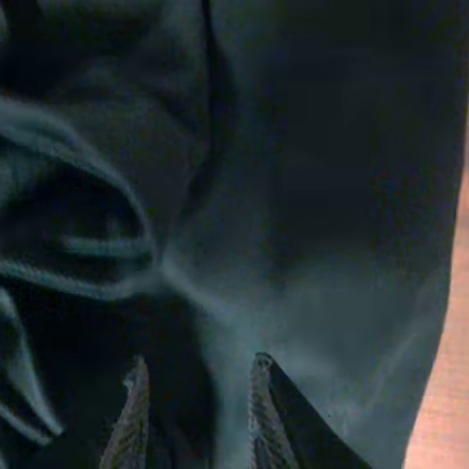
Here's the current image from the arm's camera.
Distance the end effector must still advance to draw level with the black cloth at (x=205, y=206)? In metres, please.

0.058

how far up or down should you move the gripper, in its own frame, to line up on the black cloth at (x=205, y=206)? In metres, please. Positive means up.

0.021

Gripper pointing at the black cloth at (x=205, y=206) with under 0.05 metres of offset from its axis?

Yes

